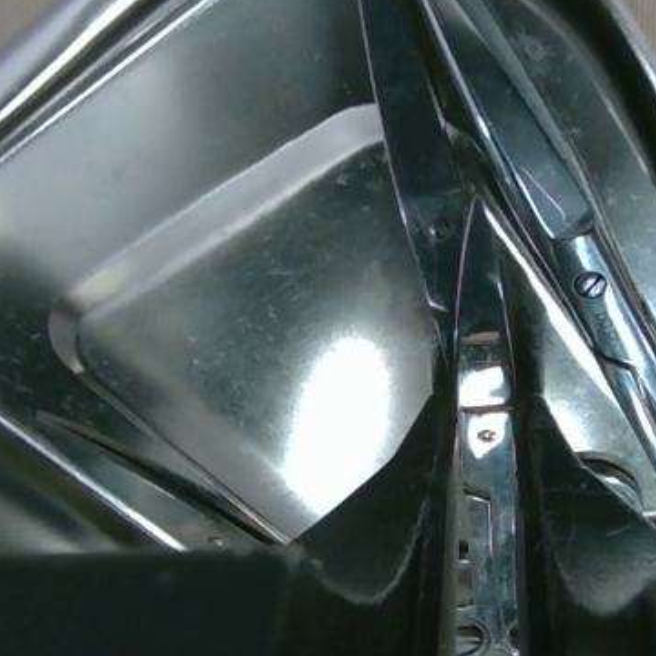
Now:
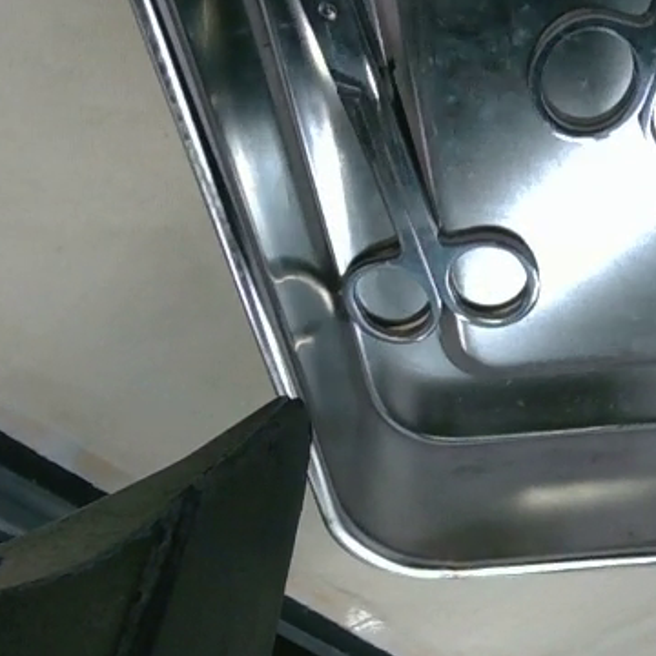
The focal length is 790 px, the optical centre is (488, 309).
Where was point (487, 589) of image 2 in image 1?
out of view
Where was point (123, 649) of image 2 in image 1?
on the gripper
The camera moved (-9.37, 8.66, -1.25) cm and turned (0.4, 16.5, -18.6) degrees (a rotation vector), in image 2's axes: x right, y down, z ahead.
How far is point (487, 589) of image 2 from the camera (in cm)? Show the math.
Match in image 1: out of view, so can't triangulate
Estimated depth: about 29.1 cm
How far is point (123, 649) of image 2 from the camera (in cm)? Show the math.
Match in image 1: it moves with the camera, so can't triangulate
Estimated depth: about 7.4 cm
